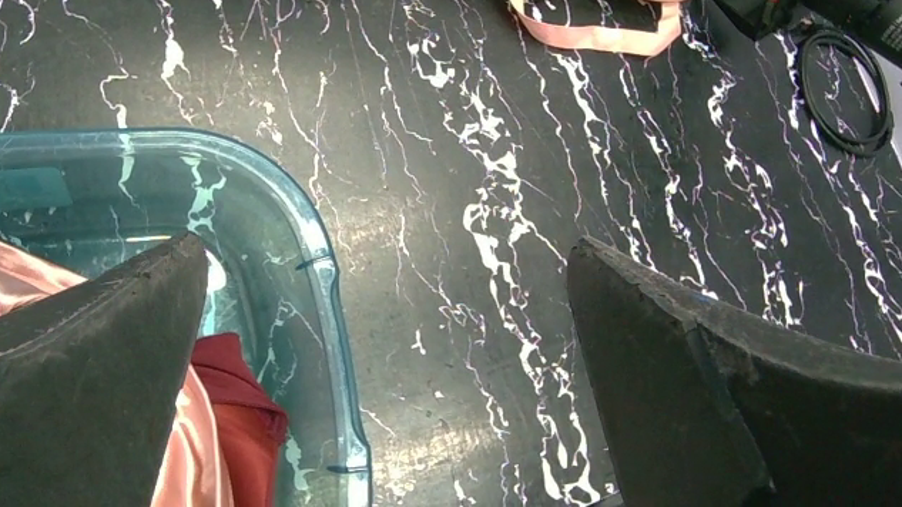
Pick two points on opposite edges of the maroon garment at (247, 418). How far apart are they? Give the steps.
Physical size ≈ 3.5 cm
Edge pixels: (217, 428), (280, 409)
Size in pixels = √((280 − 217)² + (428 − 409)²) = 66 px
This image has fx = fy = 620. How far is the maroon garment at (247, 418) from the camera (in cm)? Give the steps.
Distance from the camera = focal length × physical size / size in pixels = 620 × 3.5 / 66 = 32.9 cm
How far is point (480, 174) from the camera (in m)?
0.458
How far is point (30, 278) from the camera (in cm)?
28.7
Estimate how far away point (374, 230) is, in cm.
41.4
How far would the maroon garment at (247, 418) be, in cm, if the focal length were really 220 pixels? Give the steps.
Distance from the camera = focal length × physical size / size in pixels = 220 × 3.5 / 66 = 11.7 cm
